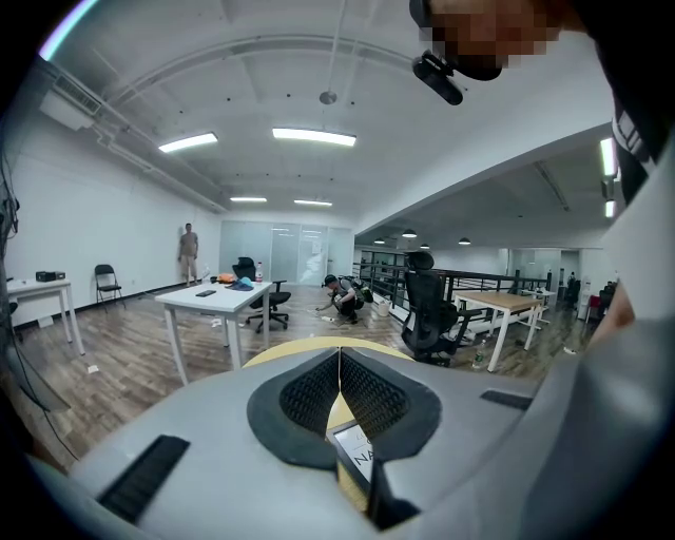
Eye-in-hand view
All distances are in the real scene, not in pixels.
Input: how far apart the spot at pixel (x=371, y=244) and the spot at pixel (x=285, y=320)
Output: 502 cm
Input: I need to know: is the spot at pixel (x=357, y=213) over 1000 cm from the camera? Write 1 for yes and 0 for no.
Output: 0
Input: I'm trying to figure out if the spot at pixel (x=359, y=138) or the spot at pixel (x=205, y=230) is closer to the camera. Which?
Output: the spot at pixel (x=359, y=138)
Input: How far away does the spot at pixel (x=229, y=219) sit from the point where this was shot?
Output: 556 cm
Input: Assess if the spot at pixel (x=367, y=308) is at a larger distance from the camera than the spot at pixel (x=285, y=320). Write 1 for yes and 0 for no.
Output: 1
Input: Checking: how far is the spot at pixel (x=367, y=308) from the spot at pixel (x=205, y=230)?
Output: 608 cm
Input: Tell me the distance from the viewpoint to the spot at pixel (x=371, y=244).
Output: 661 cm
